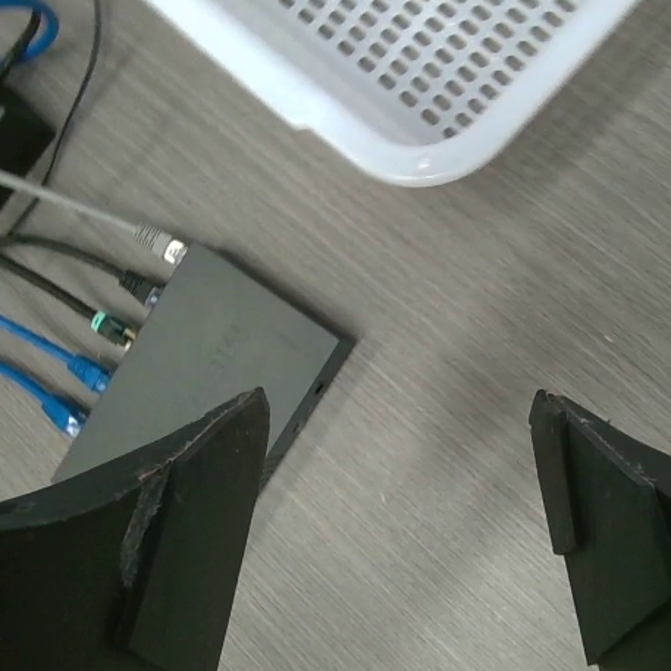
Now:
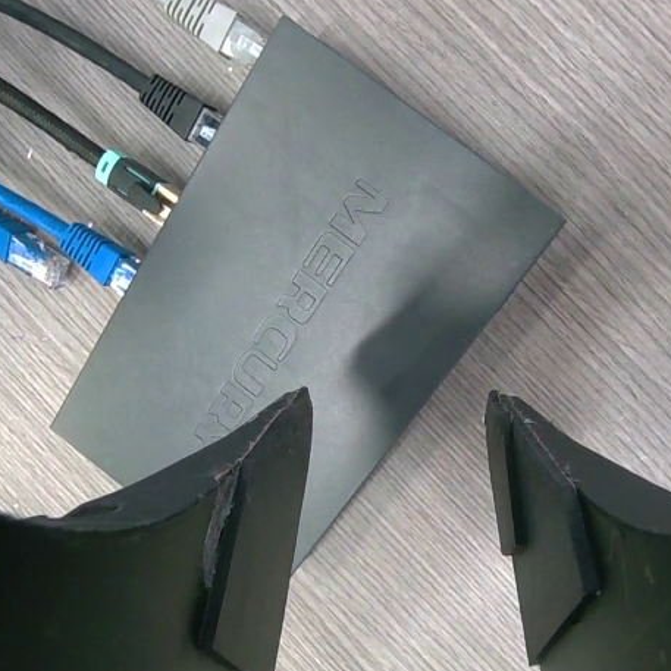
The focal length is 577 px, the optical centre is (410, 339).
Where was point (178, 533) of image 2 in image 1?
on the gripper
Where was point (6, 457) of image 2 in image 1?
hidden
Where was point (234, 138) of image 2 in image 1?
[169, 303]
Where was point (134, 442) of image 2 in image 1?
hidden
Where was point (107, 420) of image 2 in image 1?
hidden
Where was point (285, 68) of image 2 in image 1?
[196, 264]
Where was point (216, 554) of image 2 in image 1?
on the gripper
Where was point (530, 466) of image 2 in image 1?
on the gripper
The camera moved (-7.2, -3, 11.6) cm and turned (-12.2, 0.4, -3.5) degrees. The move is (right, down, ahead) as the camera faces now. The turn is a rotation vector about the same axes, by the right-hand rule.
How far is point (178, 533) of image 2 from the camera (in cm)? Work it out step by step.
Match in image 1: it moves with the camera, so can't triangulate
Depth by eye: about 6.7 cm
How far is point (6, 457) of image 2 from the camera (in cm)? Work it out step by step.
Match in image 1: hidden, so can't triangulate
Depth by eye: about 23.7 cm
